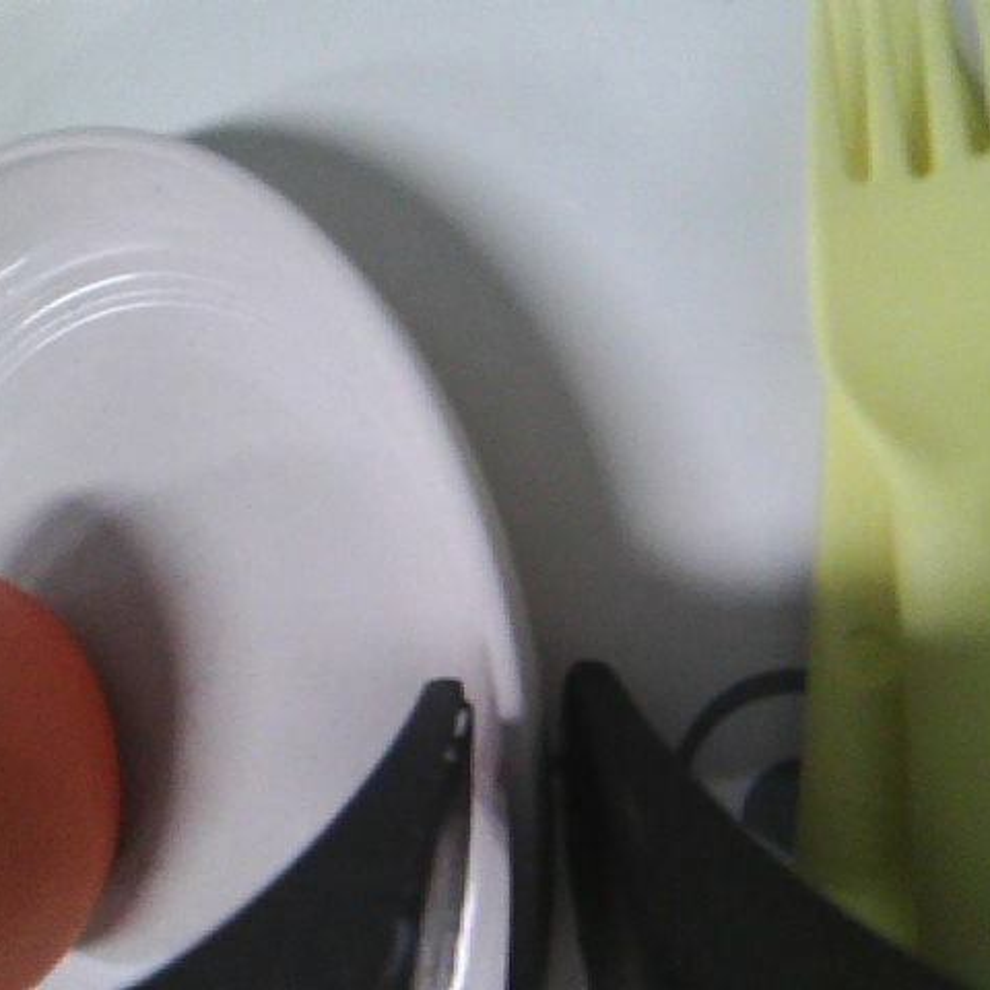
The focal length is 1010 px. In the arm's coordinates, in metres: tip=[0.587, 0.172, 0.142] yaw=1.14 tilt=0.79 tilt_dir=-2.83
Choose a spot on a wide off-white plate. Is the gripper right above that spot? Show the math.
Wide off-white plate: at (141, 403)
Going straight down, the gripper lands at: (535, 749)
Error right in the picture ≈ -0.075 m
Error up in the picture ≈ 0.053 m
Picture right, in the arm's axes = (cos(yaw), sin(yaw)) = (cos(1.14), sin(1.14)) = (0.418, 0.909)
Picture up, in the arm's axes = (-sin(yaw), cos(yaw)) = (-0.909, 0.418)
Move = error right * picture right + error up * picture up = -0.075 * (0.418, 0.909) + 0.053 * (-0.909, 0.418) = (-0.080, -0.046) m
New position = tip + move = (0.587, 0.172) + (-0.080, -0.046) = (0.507, 0.126) m
Length of the move = sqrt((-0.080)^2 + (-0.046)^2) = 0.092 m
Lined up (within 0.02 m)? 0.092 >= 0.02, so no
